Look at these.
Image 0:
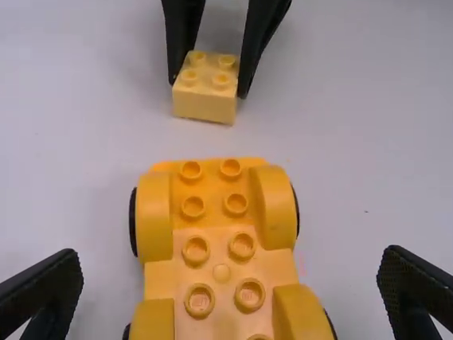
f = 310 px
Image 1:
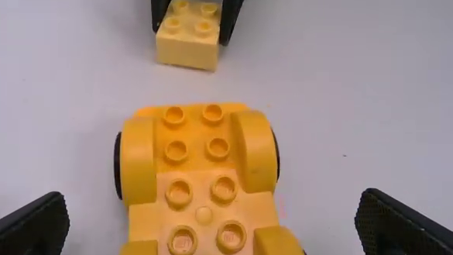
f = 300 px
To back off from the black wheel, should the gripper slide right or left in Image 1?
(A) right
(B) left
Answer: (A) right
